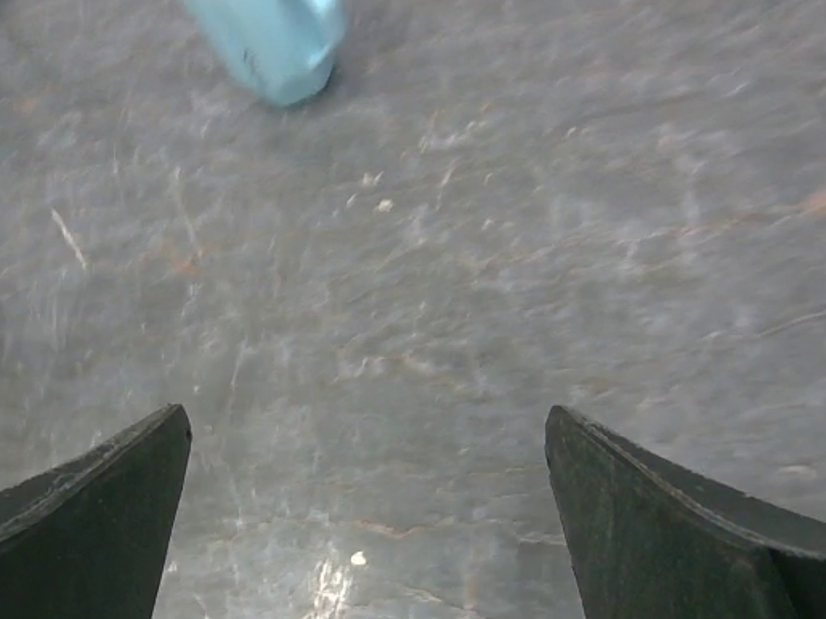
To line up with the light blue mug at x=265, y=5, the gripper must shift left.
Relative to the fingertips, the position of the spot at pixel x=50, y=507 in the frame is lower.
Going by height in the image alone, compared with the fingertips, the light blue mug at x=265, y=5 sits higher.
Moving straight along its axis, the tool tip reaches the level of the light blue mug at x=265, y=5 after 12 inches.
